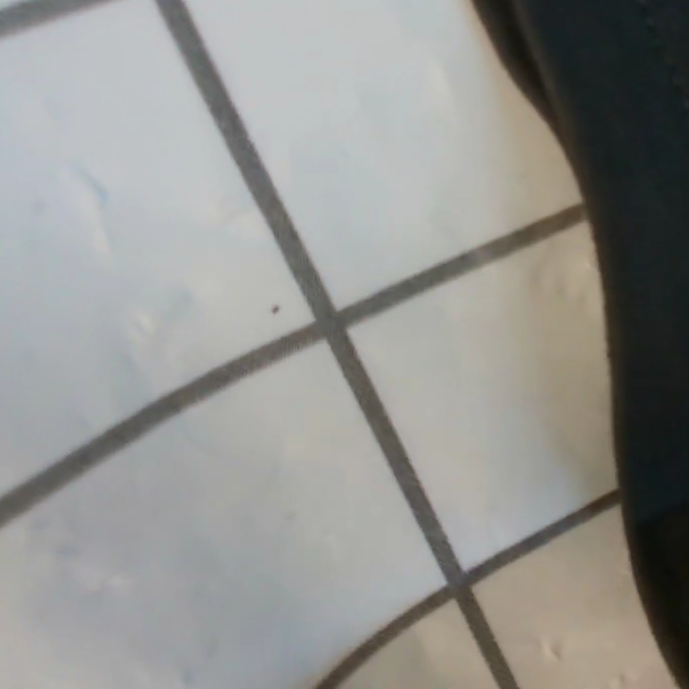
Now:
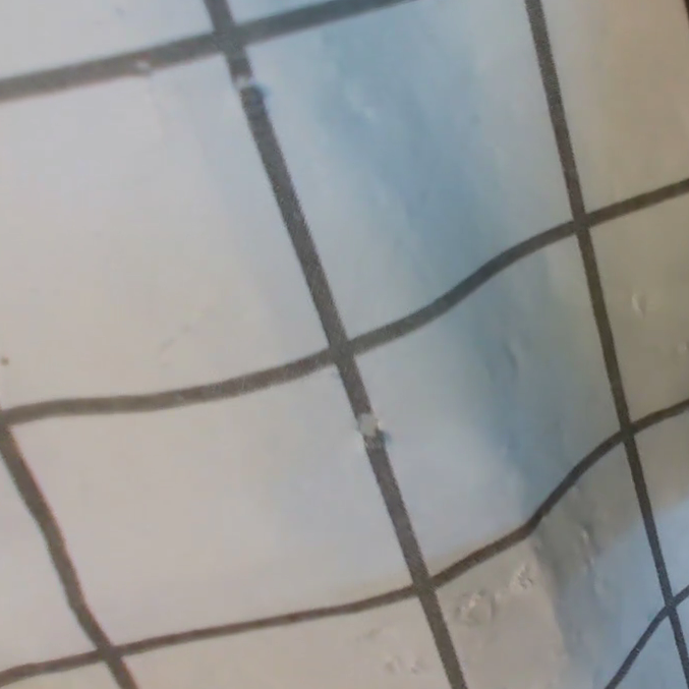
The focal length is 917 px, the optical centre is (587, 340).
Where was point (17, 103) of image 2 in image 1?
out of view
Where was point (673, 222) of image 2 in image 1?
[544, 572]
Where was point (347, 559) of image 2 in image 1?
out of view
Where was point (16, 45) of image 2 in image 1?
out of view
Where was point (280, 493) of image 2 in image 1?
out of view
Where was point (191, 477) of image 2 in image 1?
out of view
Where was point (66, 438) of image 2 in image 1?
out of view
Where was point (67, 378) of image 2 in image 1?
out of view
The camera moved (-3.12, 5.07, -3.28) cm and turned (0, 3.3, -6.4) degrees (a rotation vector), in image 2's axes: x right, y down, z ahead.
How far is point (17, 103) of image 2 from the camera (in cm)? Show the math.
In image 1: out of view, so can't triangulate
Depth ≈ 11.4 cm
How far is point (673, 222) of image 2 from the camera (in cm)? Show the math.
In image 1: (544, 572)
Lens distortion: small
Without the rotation = (544, 572) rotated by (0, -3.3, 6.4) degrees = (465, 564)
Parallax in y = 564 − 222 = 342 px
Pixels from centre = 564 − 340 = 224 px
Depth = (focal length × move down − pixels from centre × move ahead) / parallax = (917 × 5.07 − 224 × (-3.28)) / 342 = (4649.19 − (-734.72)) / 342 = 5383.91 / 342 = 15.7 cm
